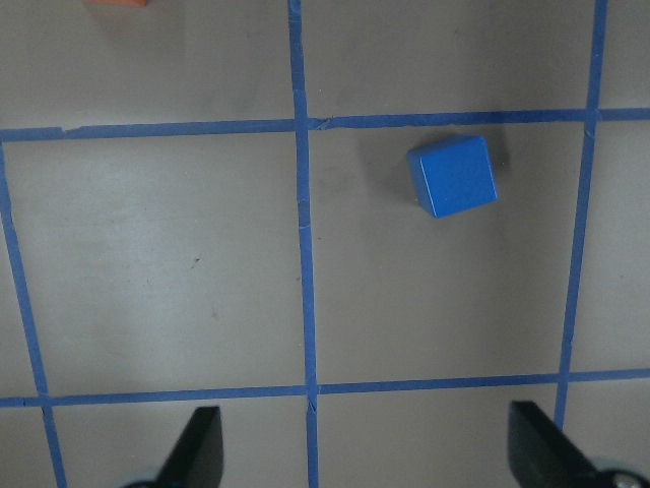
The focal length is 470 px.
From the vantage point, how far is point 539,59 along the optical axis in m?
0.374

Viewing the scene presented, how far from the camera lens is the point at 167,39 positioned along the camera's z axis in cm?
36.1

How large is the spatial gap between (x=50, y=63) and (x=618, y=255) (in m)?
0.497

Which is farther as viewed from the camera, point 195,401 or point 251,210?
point 195,401

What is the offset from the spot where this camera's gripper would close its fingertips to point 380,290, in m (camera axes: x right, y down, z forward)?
(0.035, -0.017, 0.258)

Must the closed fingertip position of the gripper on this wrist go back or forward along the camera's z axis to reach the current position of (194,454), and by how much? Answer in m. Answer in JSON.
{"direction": "back", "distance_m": 0.043}

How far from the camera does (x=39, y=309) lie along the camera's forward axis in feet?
1.352

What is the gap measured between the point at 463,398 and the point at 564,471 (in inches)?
14.10

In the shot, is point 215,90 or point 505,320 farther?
point 505,320

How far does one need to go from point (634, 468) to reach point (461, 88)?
417mm

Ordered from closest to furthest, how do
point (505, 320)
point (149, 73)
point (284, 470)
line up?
point (149, 73) → point (505, 320) → point (284, 470)

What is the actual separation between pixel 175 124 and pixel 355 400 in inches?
11.49

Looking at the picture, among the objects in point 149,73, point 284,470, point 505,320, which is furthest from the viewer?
point 284,470

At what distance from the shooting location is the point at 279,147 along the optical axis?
1.262 feet

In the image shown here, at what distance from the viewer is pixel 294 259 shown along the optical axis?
0.409 meters

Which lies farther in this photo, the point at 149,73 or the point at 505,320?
the point at 505,320

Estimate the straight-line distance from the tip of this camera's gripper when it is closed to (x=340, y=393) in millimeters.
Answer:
294

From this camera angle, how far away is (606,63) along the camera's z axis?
1.235ft

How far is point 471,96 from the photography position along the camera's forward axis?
1.244 ft

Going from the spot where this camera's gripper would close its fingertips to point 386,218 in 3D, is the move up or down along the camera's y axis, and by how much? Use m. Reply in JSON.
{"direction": "up", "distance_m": 0.080}

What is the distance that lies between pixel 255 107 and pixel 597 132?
28.2 cm

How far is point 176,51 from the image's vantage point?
1.193 feet

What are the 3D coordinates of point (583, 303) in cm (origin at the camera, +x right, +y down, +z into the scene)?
(23.2, 5.4, 42.8)

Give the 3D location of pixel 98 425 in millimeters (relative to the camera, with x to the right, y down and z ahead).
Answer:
(-215, 170, 442)

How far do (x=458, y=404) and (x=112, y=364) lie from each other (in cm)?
32.3

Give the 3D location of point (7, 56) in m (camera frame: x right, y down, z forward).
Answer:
(-0.246, -0.144, 0.360)

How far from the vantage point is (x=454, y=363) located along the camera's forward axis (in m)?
0.439
